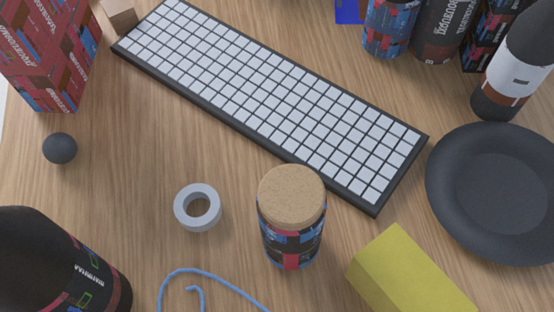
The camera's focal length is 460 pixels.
If I'm looking through this camera, how far away is the keyboard at pixel [275, 102]? (in cm)
59
Could you estimate how far the point at [214, 138] is from the camera? (in cm)
59
Checking: how far is the plate at pixel [495, 191] from my camera right now? (in cm)
54
What's the depth of the ball at pixel [59, 148] in this frame? (in cm)
55
quick q: the jar at pixel [291, 215] under 20 centimeters from the cam?
No.
Is the point at [516, 178] at less than 83 centimeters from the camera?
Yes.
